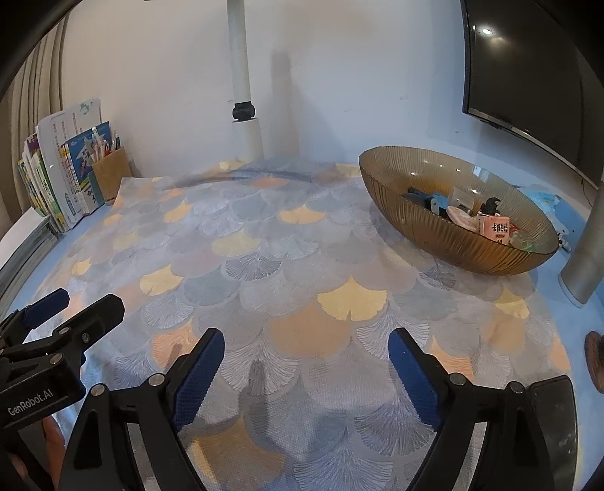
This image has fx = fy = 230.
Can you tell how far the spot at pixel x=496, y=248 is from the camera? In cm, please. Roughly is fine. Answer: 13 cm
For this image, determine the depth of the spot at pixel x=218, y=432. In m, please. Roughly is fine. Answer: 0.11 m
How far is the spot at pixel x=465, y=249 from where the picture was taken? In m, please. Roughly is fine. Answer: 0.15 m
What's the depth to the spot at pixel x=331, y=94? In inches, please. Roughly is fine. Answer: 13 in
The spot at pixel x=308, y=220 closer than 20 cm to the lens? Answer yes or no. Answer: no
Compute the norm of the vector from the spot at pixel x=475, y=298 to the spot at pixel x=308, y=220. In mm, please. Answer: 207 mm
